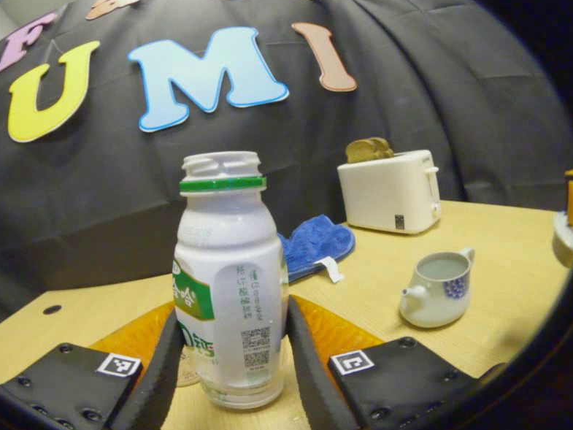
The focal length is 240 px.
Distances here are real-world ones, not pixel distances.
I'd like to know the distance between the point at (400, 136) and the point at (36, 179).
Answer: I get 40.3 in.
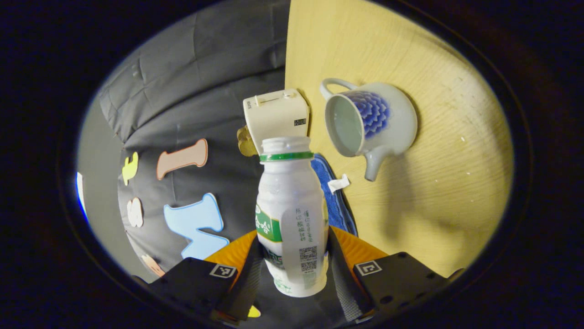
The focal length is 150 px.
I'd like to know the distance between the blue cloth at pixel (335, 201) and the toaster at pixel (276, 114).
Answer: I get 10.1 in.
